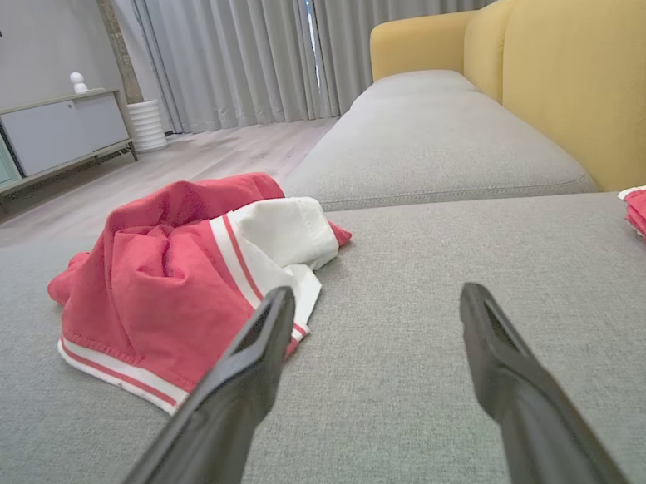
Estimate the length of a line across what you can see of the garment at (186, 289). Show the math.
Real span ≈ 20.4 cm
Endpoints: (61, 353), (326, 219)
Apparent span = √((326 - 61)² + (353 - 219)²) = 297 px
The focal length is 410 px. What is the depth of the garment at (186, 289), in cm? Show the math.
Depth = focal length × real span / apparent span = 410 × 20.4 / 297 = 28.2 cm
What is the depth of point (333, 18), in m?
3.304
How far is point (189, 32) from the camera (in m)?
3.438
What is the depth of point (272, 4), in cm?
329.1
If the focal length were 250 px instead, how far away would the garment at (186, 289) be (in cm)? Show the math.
Depth = focal length × real span / apparent span = 250 × 20.4 / 297 = 17.2 cm
